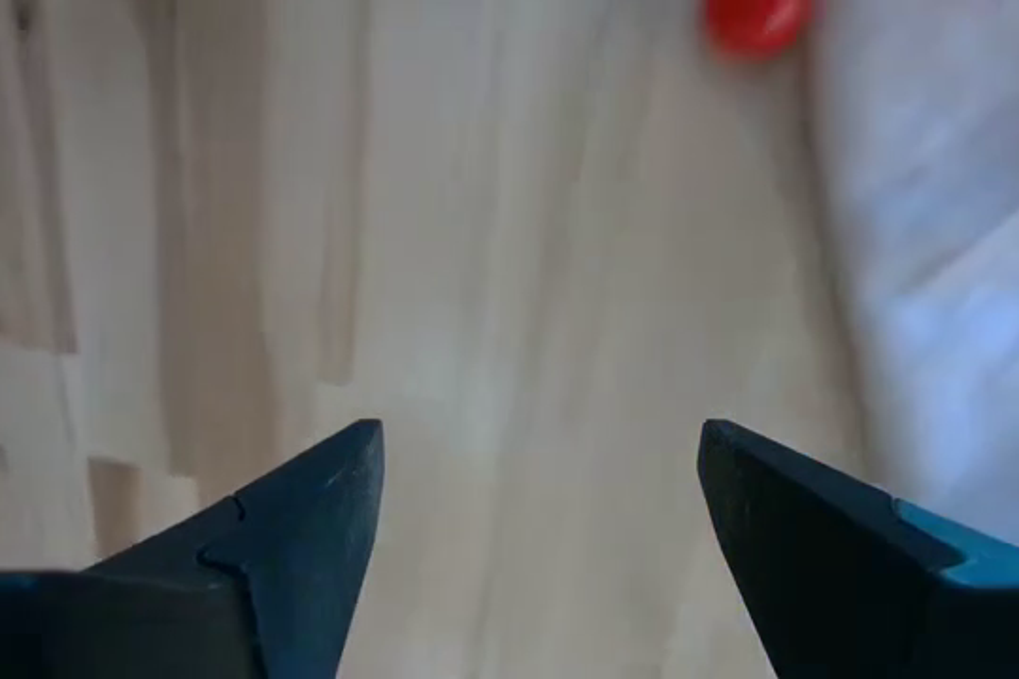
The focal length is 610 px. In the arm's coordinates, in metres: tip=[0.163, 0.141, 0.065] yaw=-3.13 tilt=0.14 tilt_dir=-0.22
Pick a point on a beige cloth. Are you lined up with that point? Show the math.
Beige cloth: at (957, 78)
Where the gripper would land: (569, 325)
Offset right in the image ~ 0.093 m
Offset up in the image ~ 0.068 m
Image right, in the arm's axes = (cos(yaw), sin(yaw)) = (cos(-3.13), sin(-3.13)) = (-1.000, -0.012)
Image up, in the arm's axes = (-sin(yaw), cos(yaw)) = (0.012, -1.000)
Move = offset right * image right + offset up * image up = 0.093 * (-1.000, -0.012) + 0.068 * (0.012, -1.000) = (-0.092, -0.069) m
Goal = tip + move = (0.163, 0.141) + (-0.092, -0.069) = (0.071, 0.072) m
Length of the move = sqrt((-0.092)**2 + (-0.069)**2) = 0.115 m
Lined up (within 0.02 m)? 0.115 >= 0.02, so no
